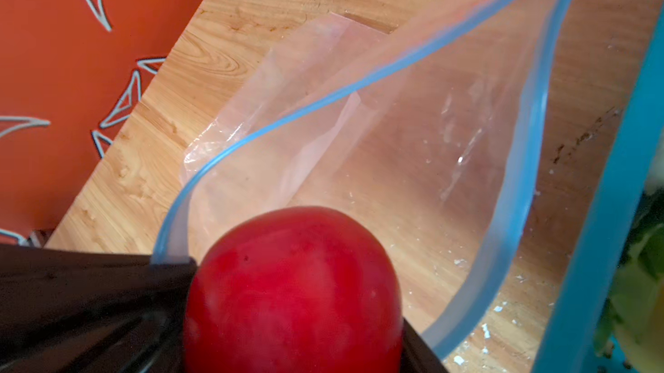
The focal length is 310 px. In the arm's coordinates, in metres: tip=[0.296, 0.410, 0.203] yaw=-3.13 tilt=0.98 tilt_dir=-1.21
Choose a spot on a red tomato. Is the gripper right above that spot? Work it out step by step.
Red tomato: pixel (294, 295)
Where the gripper would land: (292, 331)
Error right in the picture ~ 0.017 m
Error up in the picture ~ 0.009 m
Picture right, in the arm's axes = (cos(yaw), sin(yaw)) = (cos(-3.13), sin(-3.13)) = (-1.000, -0.012)
Picture up, in the arm's axes = (-sin(yaw), cos(yaw)) = (0.012, -1.000)
Move = error right * picture right + error up * picture up = 0.017 * (-1.000, -0.012) + 0.009 * (0.012, -1.000) = (-0.017, -0.009) m
Target = tip + move = (0.296, 0.410) + (-0.017, -0.009) = (0.279, 0.401) m
Distance to move = sqrt((-0.017)**2 + (-0.009)**2) = 0.019 m
Lined up (within 0.02 m)? 0.019 < 0.02, so yes
